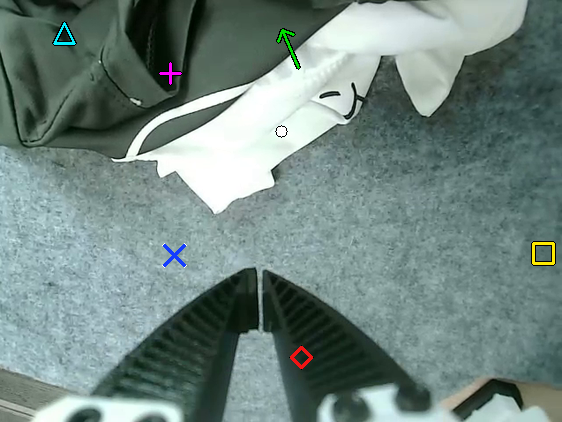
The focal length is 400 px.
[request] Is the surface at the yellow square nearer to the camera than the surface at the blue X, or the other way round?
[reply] the surface at the yellow square
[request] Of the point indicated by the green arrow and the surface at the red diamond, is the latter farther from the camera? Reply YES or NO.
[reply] NO
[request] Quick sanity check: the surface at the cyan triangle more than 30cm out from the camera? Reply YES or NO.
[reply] NO
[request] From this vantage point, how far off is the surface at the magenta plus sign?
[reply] 17.9cm
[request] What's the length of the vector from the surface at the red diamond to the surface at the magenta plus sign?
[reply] 14.0cm
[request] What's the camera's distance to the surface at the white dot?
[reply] 20.2cm
